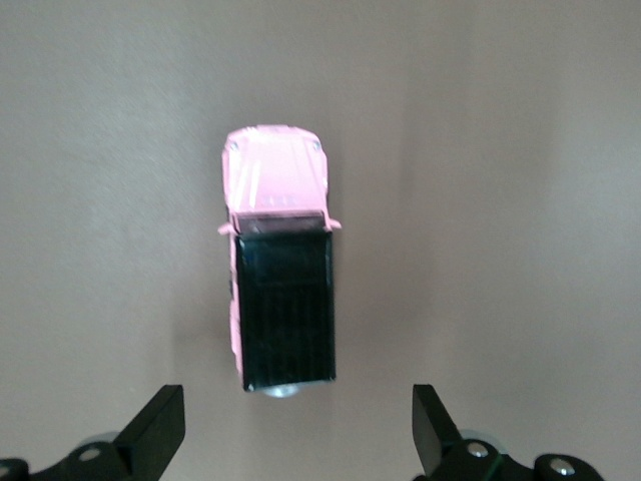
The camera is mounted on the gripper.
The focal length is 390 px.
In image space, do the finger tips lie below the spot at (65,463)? No.
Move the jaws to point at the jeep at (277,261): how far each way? You'd go 0.009 m left and 0.055 m up.
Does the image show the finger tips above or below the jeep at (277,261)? The finger tips appear below the jeep at (277,261) in the image.
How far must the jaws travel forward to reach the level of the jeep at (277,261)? I'd say 0.006 m.
